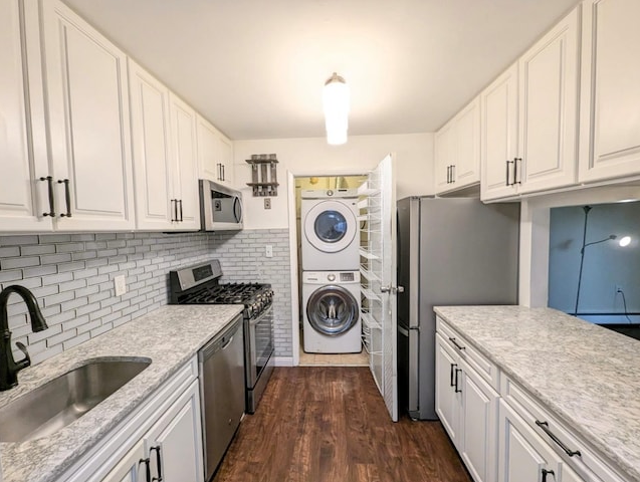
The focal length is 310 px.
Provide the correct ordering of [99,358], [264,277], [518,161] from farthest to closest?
1. [264,277]
2. [518,161]
3. [99,358]

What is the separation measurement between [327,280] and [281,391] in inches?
48.5

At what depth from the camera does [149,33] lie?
55.6 inches

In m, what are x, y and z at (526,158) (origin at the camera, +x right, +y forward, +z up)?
(1.10, 1.64, 0.44)

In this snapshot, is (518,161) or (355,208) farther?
(355,208)

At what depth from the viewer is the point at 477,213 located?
2170 millimetres

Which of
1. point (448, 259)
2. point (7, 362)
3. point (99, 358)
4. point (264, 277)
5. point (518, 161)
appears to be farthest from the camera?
point (264, 277)

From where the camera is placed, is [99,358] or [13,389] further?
[99,358]

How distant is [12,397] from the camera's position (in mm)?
1056

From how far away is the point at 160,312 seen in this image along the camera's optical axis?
2.09 metres

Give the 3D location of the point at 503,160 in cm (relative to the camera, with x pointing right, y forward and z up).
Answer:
(111, 185, 49)

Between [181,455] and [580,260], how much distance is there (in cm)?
254

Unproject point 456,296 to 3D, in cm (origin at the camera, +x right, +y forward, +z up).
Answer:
(98, 220, -40)

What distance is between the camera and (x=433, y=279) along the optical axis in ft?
7.23

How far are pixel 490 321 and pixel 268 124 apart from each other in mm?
2259

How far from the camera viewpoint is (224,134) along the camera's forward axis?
2932 mm

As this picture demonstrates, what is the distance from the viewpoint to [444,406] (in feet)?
6.76

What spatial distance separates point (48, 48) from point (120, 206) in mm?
639

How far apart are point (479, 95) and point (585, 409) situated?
1.93 m

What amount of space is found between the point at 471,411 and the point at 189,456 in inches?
57.4

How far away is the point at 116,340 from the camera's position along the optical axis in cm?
157

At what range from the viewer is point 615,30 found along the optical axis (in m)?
1.11

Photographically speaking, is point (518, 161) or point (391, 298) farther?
point (391, 298)
